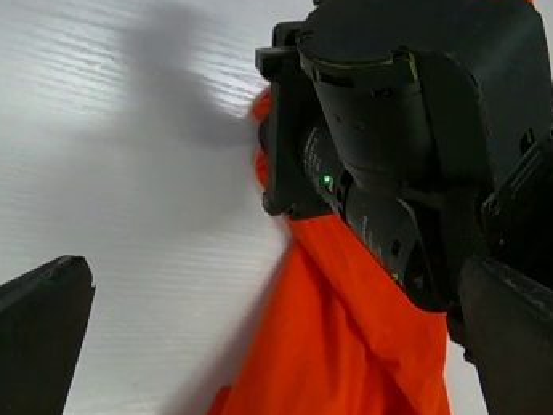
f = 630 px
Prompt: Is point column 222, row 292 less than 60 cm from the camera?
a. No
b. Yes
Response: b. Yes

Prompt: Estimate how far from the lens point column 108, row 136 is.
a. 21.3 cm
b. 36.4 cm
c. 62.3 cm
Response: b. 36.4 cm

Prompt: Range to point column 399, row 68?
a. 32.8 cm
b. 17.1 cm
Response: b. 17.1 cm

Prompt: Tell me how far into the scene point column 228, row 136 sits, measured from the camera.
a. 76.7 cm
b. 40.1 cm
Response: b. 40.1 cm

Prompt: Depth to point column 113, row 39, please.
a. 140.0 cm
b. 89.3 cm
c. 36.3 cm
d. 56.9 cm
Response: c. 36.3 cm

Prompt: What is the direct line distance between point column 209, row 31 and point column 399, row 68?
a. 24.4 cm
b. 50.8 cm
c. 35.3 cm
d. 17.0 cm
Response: a. 24.4 cm

